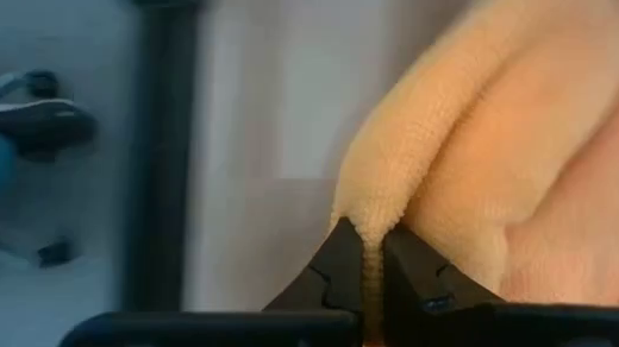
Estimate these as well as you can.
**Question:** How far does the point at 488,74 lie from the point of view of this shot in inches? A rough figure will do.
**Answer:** 4 in.

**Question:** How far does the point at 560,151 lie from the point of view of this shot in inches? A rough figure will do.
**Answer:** 4 in.

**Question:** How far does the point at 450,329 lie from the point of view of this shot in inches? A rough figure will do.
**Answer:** 2 in.

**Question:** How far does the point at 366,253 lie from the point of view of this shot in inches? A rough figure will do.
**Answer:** 3 in.

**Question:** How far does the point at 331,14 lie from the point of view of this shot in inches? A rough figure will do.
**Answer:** 4 in.

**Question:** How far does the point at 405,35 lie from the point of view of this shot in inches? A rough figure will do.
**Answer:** 4 in.

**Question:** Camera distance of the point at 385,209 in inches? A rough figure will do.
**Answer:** 4 in.

